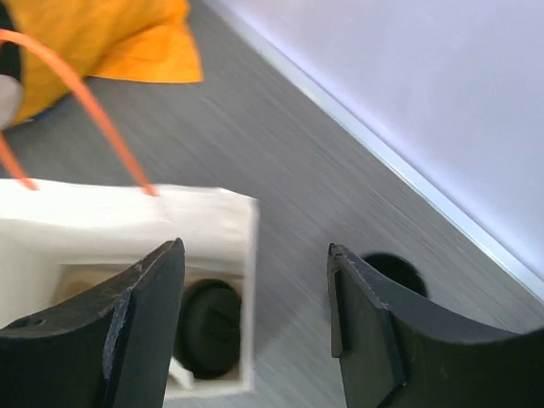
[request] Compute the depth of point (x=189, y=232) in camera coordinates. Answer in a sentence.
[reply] Point (x=189, y=232) lies at roughly 0.320 m from the camera.
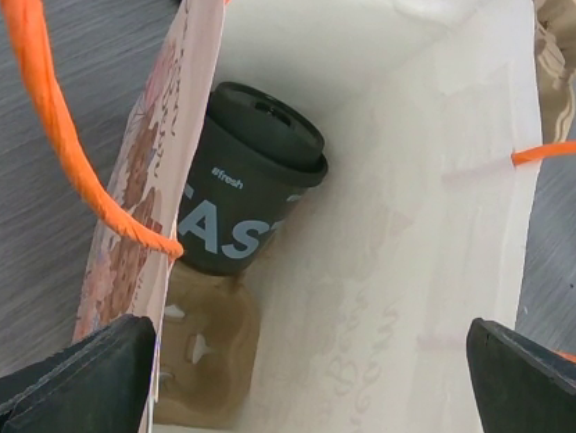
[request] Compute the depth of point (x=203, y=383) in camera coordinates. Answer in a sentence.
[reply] Point (x=203, y=383) lies at roughly 0.379 m from the camera.
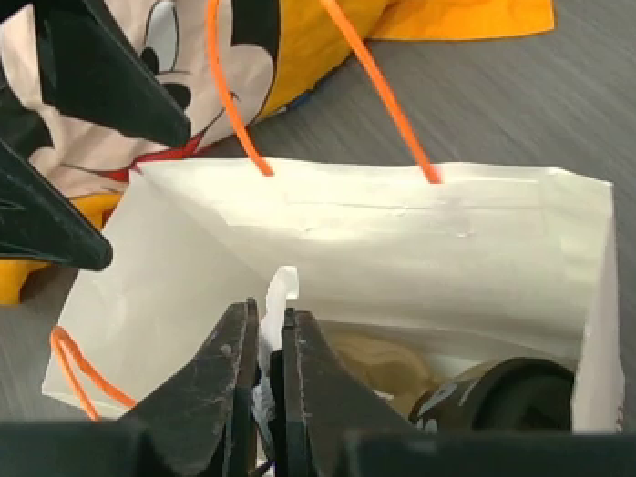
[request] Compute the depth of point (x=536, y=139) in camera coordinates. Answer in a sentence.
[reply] Point (x=536, y=139) lies at roughly 0.562 m from the camera.
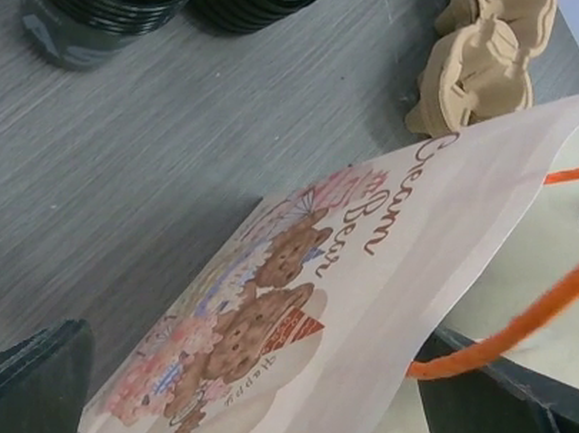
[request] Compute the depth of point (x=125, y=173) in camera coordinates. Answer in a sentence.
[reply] Point (x=125, y=173) lies at roughly 0.372 m from the camera.
